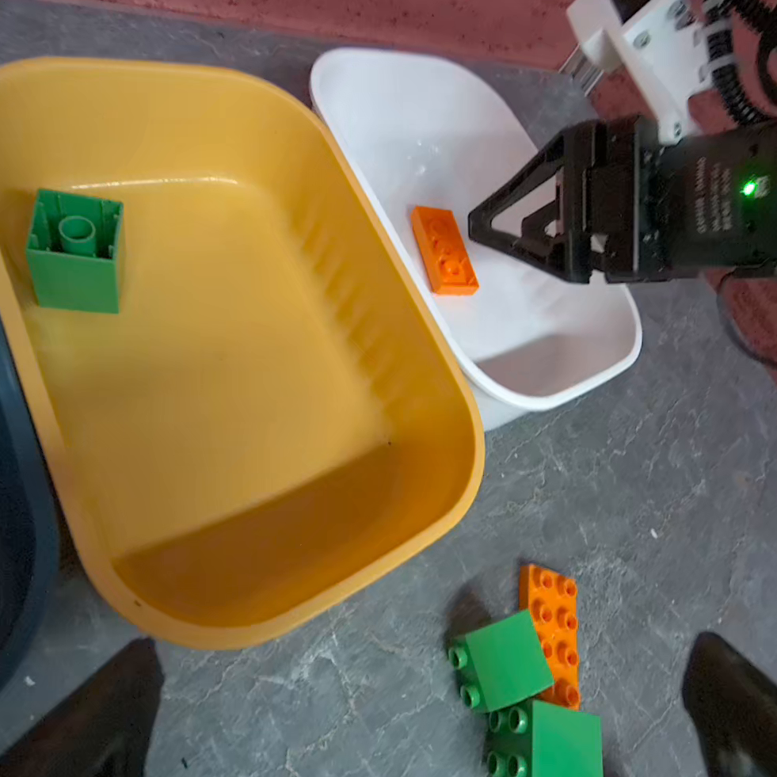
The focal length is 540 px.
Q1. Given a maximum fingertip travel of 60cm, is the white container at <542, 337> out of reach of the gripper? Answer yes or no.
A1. No

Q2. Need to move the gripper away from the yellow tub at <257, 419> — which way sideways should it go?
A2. Right

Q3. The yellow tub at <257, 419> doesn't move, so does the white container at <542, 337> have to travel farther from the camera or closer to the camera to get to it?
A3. Closer

